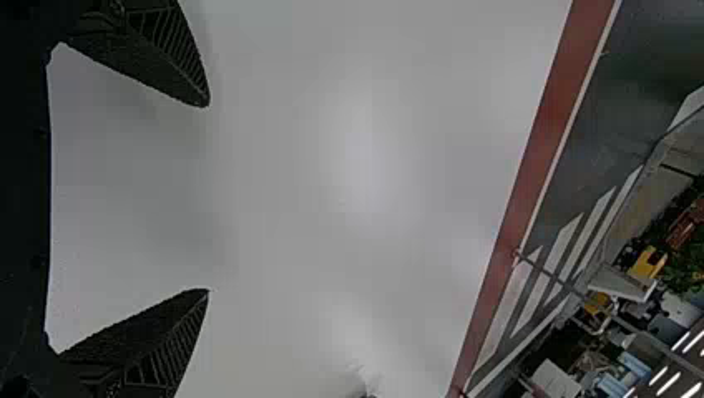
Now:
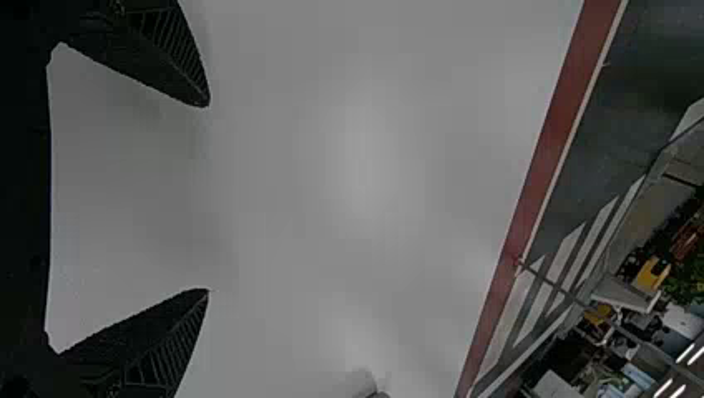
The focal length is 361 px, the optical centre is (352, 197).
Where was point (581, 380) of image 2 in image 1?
[578, 369]
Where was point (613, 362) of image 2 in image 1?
[609, 350]
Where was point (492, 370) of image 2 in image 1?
[490, 360]
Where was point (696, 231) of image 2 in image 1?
[693, 221]
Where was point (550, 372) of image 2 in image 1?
[547, 361]
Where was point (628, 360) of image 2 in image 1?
[624, 349]
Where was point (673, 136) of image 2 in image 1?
[671, 126]
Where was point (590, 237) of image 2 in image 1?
[587, 229]
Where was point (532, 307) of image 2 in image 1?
[529, 298]
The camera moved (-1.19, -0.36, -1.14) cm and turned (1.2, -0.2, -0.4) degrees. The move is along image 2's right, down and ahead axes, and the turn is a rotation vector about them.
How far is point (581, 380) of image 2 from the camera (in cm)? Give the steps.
Same point in image 1: (578, 369)
Lens distortion: small
With the camera's turn undone = (578, 369) rotated by (-1.2, 0.2, 0.4) degrees = (581, 380)
Disparity in x = 581 - 581 = 0 px, too small to triangulate
Estimated depth ≈ 818.0 cm
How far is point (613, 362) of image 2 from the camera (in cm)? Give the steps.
Same point in image 1: (609, 350)
Lens distortion: small
With the camera's turn undone = (609, 350) rotated by (-1.2, 0.2, 0.4) degrees = (612, 361)
Disparity in x = 612 - 613 = -1 px, too small to triangulate
Estimated depth ≈ 873.5 cm
